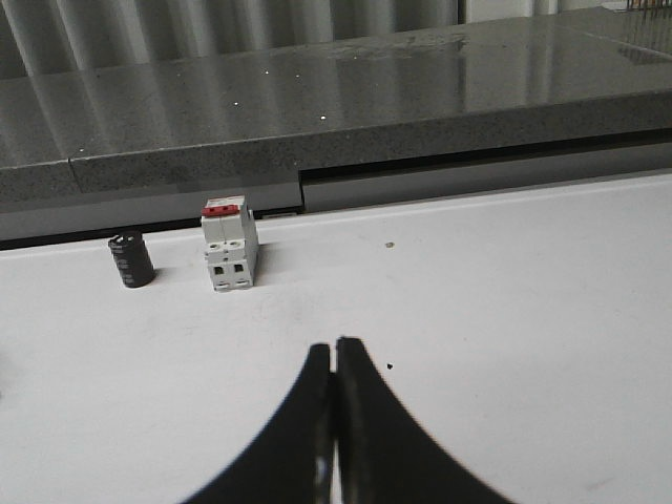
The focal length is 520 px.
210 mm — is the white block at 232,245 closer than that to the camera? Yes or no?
no

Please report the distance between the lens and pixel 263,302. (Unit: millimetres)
about 443 mm

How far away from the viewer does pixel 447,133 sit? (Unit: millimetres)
about 532 mm

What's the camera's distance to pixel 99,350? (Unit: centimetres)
about 41.2 cm

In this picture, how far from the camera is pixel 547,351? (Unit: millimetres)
about 357 mm

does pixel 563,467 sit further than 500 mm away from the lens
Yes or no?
no

